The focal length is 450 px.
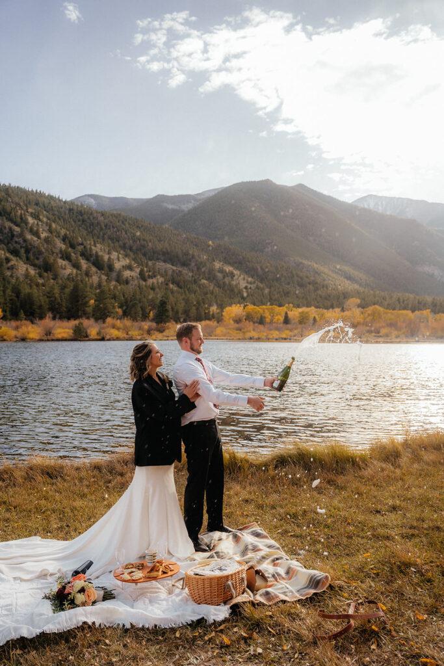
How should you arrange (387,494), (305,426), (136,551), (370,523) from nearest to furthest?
(136,551)
(370,523)
(387,494)
(305,426)

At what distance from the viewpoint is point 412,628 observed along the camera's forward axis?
4.07 meters

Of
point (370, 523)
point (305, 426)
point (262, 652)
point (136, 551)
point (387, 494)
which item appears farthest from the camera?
point (305, 426)

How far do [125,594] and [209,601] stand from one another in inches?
36.4

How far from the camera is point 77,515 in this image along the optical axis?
7707 millimetres

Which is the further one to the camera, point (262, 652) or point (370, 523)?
point (370, 523)

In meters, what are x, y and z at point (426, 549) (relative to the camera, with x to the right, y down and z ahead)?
(2.68, 2.84, 5.89)

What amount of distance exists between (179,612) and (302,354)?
5499 cm

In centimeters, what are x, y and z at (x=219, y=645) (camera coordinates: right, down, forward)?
(-2, 271, 390)

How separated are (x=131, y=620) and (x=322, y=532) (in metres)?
3.46

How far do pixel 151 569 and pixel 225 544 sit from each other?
1.40 m

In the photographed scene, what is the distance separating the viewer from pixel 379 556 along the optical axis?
226 inches

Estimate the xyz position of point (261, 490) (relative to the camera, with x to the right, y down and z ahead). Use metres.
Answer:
(0.80, 3.17, 9.07)

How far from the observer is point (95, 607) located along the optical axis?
14.0 ft

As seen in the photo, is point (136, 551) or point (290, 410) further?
point (290, 410)

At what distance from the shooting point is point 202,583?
4441 mm

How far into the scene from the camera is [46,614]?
4285 mm

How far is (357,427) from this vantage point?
20.3m

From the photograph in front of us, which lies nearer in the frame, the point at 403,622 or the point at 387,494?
the point at 403,622

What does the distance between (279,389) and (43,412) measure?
21.8 meters

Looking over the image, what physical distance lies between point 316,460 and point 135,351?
252 inches

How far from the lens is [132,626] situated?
165 inches

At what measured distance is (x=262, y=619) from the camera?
420cm
